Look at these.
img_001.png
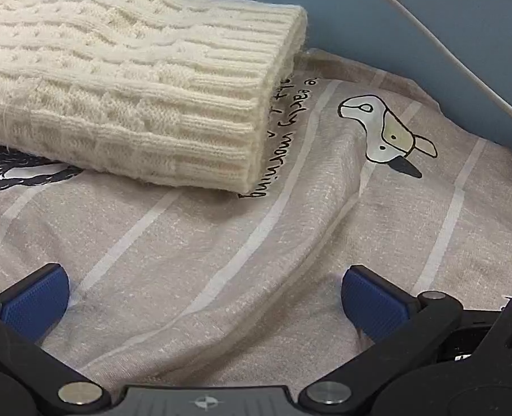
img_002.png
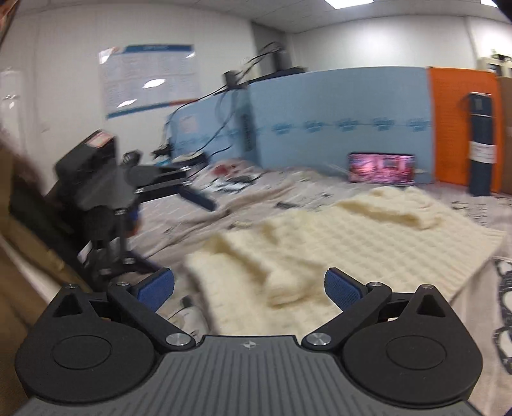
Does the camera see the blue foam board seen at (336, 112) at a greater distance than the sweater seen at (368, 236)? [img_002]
Yes.
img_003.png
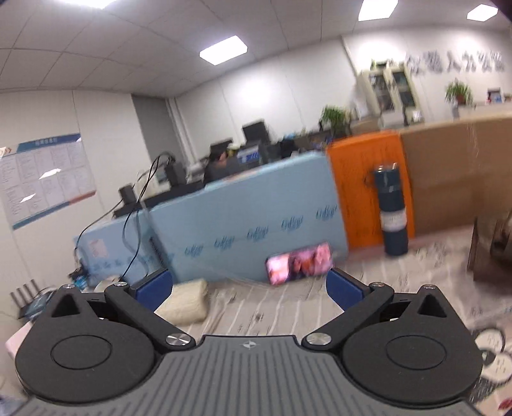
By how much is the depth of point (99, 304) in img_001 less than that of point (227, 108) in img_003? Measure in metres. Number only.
3.934
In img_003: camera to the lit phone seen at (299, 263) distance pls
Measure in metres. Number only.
0.581
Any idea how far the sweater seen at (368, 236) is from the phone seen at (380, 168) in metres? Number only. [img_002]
0.310
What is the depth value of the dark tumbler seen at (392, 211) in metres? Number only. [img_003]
0.474
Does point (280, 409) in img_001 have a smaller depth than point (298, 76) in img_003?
Yes.
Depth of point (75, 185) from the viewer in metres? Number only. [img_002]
0.213
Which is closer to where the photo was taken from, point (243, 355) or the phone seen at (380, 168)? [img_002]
point (243, 355)
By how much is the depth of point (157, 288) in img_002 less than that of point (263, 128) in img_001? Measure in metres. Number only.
0.058
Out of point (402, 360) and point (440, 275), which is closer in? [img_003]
point (402, 360)
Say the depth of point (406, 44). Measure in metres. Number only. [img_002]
2.452
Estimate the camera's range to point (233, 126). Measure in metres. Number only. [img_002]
0.707
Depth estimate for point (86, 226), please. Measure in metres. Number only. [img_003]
2.192
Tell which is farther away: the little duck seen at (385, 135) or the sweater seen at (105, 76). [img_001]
little duck
